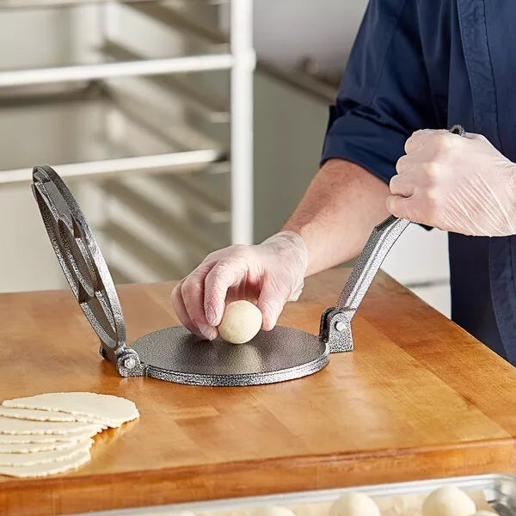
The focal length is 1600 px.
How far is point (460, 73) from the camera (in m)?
1.775
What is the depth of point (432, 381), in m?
1.515
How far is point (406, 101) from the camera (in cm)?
188.4
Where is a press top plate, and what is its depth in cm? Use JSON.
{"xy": [80, 257], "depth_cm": 154.9}
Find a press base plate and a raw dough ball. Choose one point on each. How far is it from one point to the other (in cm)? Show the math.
Press base plate: pixel (230, 359), depth ≈ 154.5 cm
Raw dough ball: pixel (448, 503), depth ≈ 129.0 cm
Gap in the image plane ≈ 20.6 cm
Depth gap = 154.5 - 129.0 = 25.5 cm
Distance = √(gap in the image plane² + depth gap²) = √(20.6² + 25.5²) = 32.8 cm
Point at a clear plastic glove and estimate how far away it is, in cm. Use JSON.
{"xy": [242, 281], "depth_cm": 164.4}
